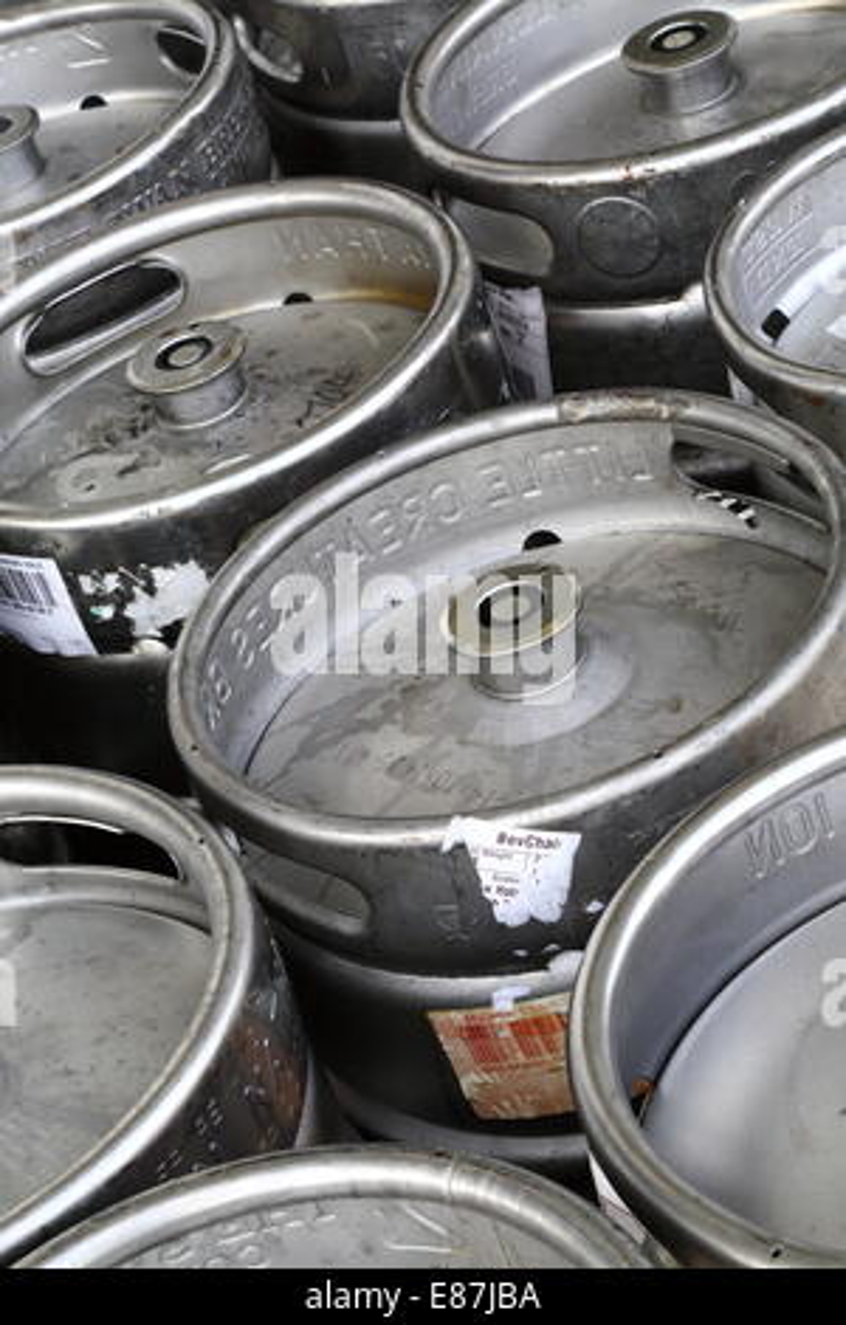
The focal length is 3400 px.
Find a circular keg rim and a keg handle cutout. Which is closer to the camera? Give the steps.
Circular keg rim: pixel (342, 1179), depth ≈ 161.4 cm
Keg handle cutout: pixel (100, 314), depth ≈ 247.5 cm
Depths: 161.4 < 247.5
Closer to the camera: circular keg rim
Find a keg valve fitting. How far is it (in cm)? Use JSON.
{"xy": [517, 630], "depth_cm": 193.5}
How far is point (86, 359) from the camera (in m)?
2.45
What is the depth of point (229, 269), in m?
2.41
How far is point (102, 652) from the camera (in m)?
2.19
